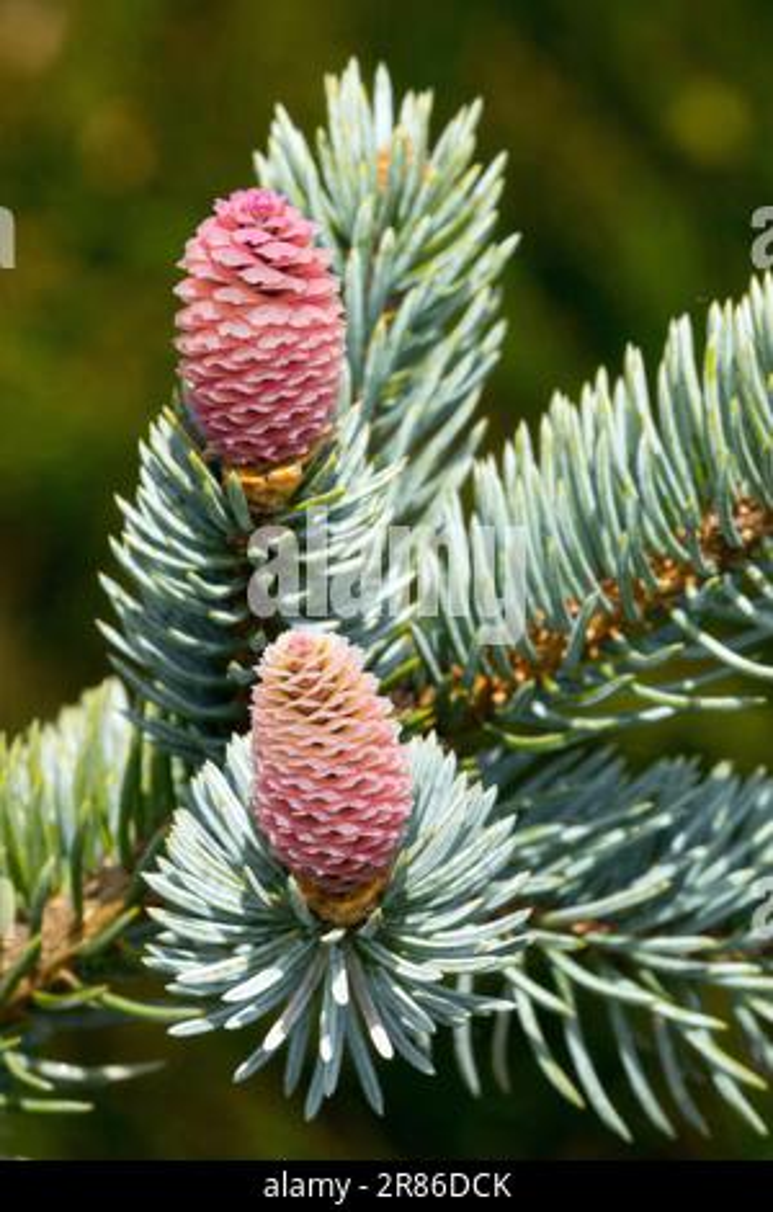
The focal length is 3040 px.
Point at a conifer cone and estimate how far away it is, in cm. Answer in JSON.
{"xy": [258, 331], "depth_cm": 44.9}
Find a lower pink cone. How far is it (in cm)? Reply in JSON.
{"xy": [328, 764], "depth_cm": 43.3}
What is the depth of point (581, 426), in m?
0.48
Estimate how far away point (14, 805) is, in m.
0.50
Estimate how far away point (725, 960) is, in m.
0.50
